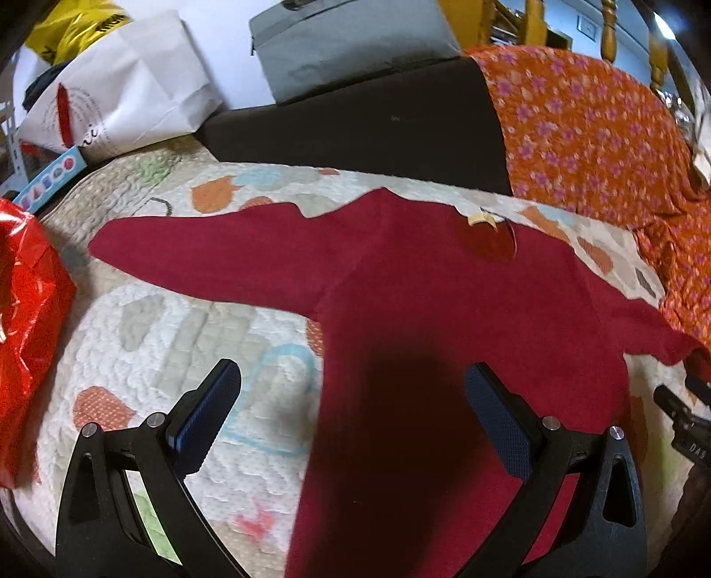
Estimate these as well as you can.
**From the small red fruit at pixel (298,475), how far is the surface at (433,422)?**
not in this picture

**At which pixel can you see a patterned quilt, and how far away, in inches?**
(156,356), 7.8 inches

